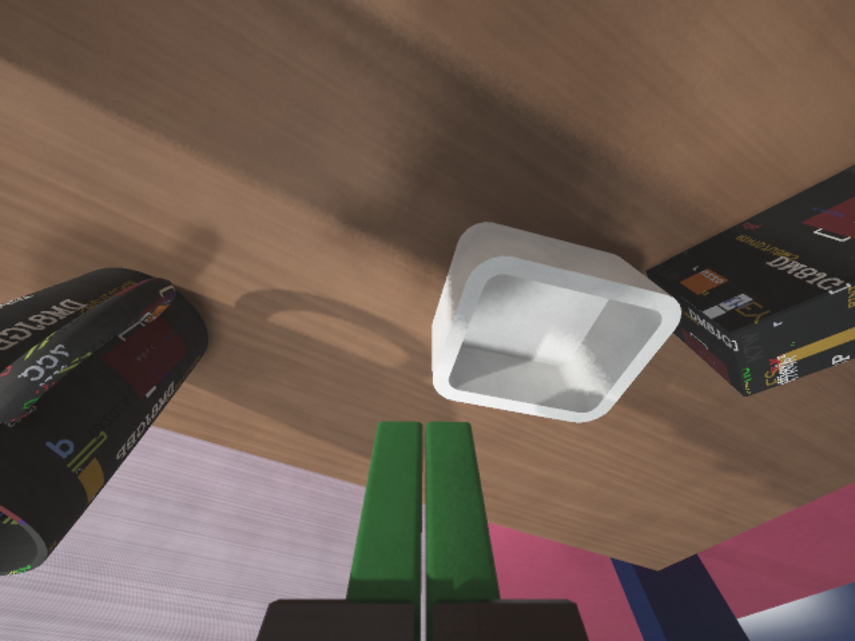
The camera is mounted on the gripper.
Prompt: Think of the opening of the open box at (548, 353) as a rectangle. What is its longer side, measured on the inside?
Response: roughly 7.2 centimeters

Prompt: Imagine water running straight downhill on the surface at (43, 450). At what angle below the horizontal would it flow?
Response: roughly 87 degrees

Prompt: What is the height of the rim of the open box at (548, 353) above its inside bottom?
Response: roughly 3.4 centimeters

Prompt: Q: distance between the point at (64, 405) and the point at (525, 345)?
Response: roughly 18.4 centimeters

